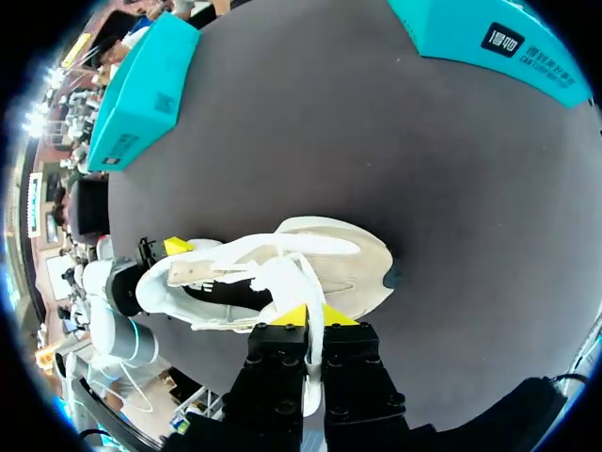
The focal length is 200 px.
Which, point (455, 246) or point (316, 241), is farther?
point (455, 246)

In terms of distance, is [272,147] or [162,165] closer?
[272,147]

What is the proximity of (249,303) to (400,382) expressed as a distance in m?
0.23

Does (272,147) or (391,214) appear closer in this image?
(391,214)

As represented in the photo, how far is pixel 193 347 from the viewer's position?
33.3 centimetres

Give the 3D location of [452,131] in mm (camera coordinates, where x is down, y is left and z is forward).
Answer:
(-107, -148, 153)

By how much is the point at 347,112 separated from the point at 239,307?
256mm

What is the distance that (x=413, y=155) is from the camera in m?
0.17

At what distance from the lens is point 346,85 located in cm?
18.0

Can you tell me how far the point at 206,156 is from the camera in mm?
248

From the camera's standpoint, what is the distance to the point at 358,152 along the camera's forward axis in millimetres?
188

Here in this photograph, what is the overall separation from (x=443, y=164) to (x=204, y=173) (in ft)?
1.01

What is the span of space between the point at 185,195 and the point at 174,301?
168mm

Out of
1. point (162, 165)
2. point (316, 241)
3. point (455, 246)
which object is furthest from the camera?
point (162, 165)

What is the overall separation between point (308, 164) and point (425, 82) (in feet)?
0.57

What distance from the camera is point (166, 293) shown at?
0.19 metres

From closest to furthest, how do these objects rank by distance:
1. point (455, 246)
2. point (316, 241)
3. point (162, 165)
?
point (316, 241)
point (455, 246)
point (162, 165)

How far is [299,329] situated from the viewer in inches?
3.29

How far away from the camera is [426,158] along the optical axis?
16.7cm

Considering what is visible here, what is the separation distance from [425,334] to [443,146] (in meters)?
0.21

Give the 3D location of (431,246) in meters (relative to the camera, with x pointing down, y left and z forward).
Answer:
(0.015, -0.119, 0.176)

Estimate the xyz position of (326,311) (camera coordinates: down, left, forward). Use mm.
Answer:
(45, -7, 106)

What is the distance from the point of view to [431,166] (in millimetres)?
167
